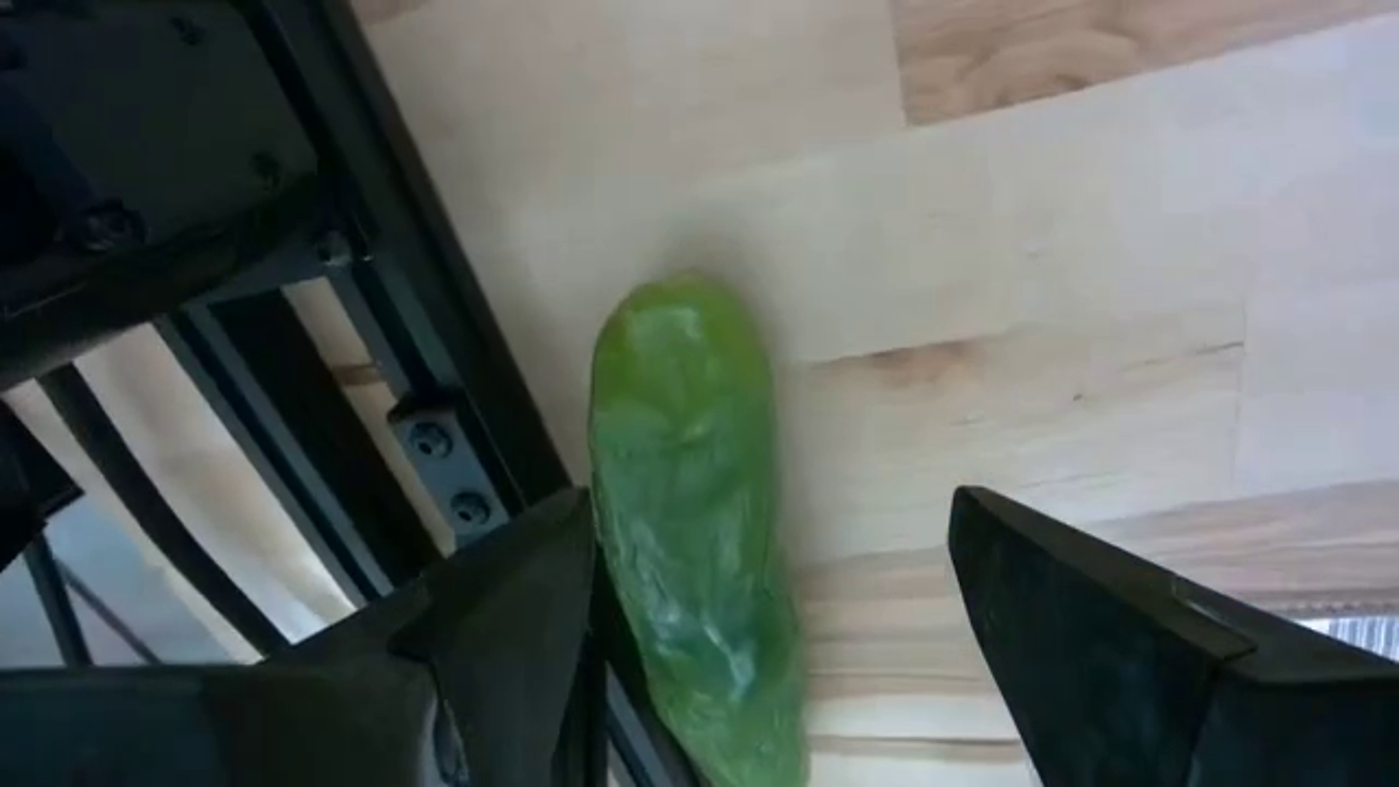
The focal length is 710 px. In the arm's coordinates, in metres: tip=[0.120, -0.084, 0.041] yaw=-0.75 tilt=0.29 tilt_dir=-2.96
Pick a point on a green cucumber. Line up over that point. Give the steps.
Green cucumber: pixel (683, 418)
Spot straight below the gripper: (798, 343)
Gap right in the image ≈ -0.020 m
Gap up in the image ≈ -0.002 m
Image right, in the arm's axes = (cos(yaw), sin(yaw)) = (cos(-0.75), sin(-0.75)) = (0.732, -0.682)
Image up, in the arm's axes = (-sin(yaw), cos(yaw)) = (0.682, 0.732)
Move = gap right × image right + gap up × image up = -0.020 × (0.732, -0.682) + (-0.002) × (0.682, 0.732) = (-0.016, 0.012) m
New position = tip + move = (0.120, -0.084) + (-0.016, 0.012) = (0.104, -0.072) m
Length of the move = √((-0.016)² + 0.012²) = 0.02000 m
Lined up to begin with (within 0.02 m)? 0.02000 ≥ 0.02, so no
